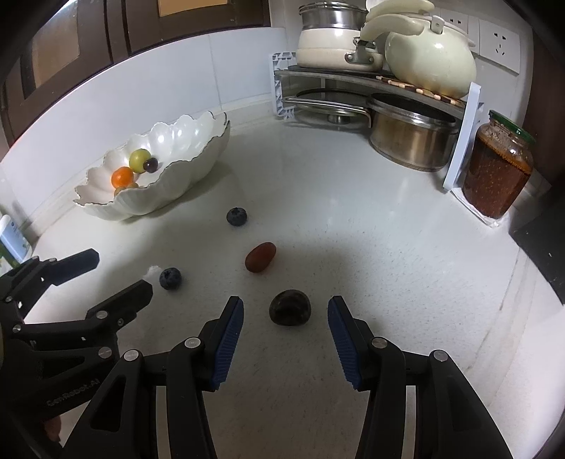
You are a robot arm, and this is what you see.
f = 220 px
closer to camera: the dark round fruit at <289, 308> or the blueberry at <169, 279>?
dark round fruit
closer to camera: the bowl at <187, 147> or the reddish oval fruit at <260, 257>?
reddish oval fruit
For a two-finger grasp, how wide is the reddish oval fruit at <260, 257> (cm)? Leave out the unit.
1.9
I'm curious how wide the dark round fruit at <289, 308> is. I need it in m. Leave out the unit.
0.029
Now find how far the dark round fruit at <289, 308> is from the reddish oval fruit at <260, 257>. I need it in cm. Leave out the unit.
5.8
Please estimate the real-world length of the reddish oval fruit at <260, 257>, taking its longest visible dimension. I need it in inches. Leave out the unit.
1.2
